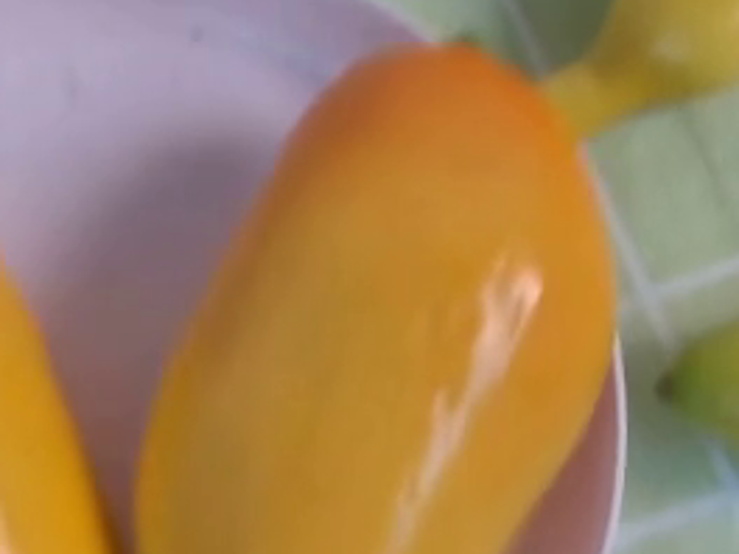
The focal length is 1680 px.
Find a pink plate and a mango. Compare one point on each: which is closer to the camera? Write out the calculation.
Pink plate: pixel (93, 93), depth ≈ 32.9 cm
Mango: pixel (382, 387), depth ≈ 25.0 cm
Compare the depths: 25.0 < 32.9
Answer: mango
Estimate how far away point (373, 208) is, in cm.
25.9
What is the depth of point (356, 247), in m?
0.257
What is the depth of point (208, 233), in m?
0.322
